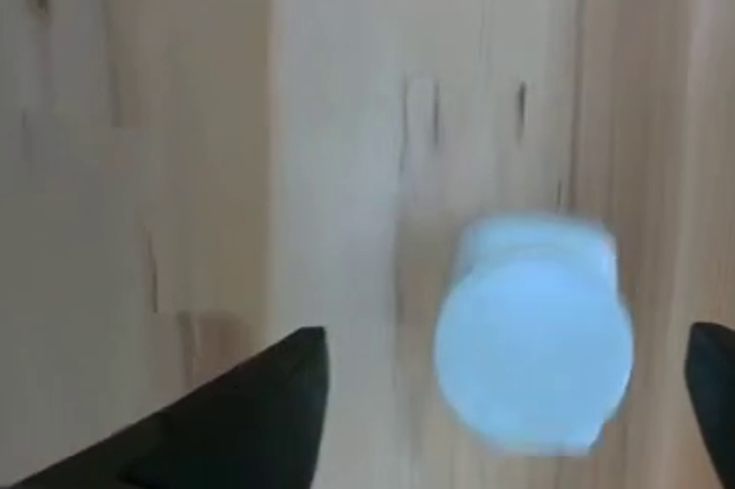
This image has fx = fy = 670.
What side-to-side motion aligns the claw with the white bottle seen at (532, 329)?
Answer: right 0.6 centimeters
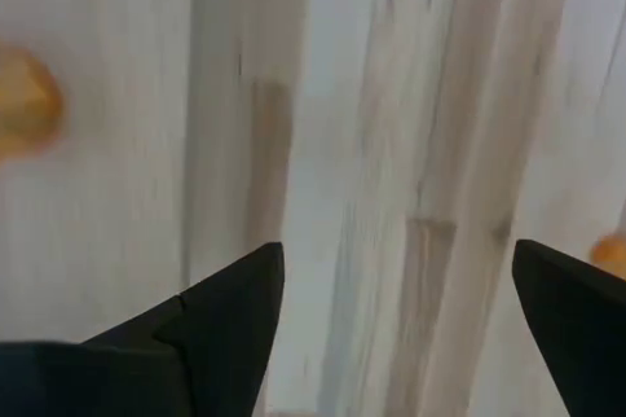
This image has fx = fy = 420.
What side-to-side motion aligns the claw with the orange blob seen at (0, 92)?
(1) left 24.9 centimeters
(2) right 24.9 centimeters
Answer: (1)
